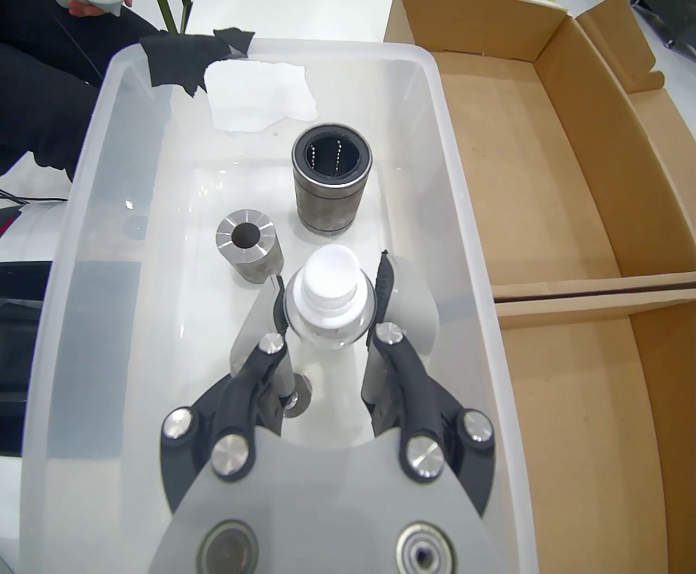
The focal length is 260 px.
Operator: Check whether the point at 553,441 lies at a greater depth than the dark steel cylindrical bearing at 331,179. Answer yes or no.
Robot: Yes.
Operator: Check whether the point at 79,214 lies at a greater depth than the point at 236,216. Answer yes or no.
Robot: No.
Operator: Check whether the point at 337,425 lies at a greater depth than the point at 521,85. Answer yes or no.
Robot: No.
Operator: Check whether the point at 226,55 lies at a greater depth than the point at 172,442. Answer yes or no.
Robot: Yes.
